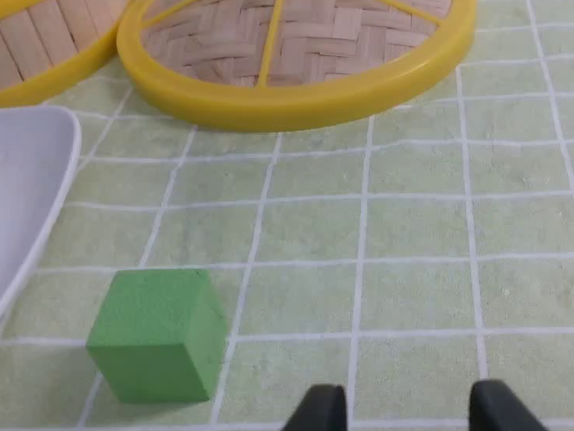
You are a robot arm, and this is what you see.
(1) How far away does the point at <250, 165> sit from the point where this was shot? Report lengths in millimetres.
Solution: 373 millimetres
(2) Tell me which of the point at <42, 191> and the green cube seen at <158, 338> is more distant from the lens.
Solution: the point at <42, 191>
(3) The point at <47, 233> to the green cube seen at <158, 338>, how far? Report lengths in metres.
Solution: 0.105 metres
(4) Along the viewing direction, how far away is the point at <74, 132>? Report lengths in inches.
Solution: 14.5 inches
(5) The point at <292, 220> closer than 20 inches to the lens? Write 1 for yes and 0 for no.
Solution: 1
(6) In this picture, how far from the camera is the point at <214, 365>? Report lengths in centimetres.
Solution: 27.0 centimetres
